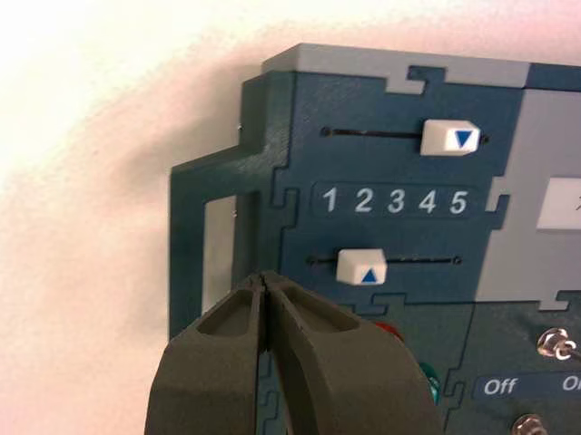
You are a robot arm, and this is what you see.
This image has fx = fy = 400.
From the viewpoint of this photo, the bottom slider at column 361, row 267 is 16.2 centimeters away.
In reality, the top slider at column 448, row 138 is 1.4 centimeters wide.
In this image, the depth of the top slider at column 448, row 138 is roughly 14.8 centimeters.
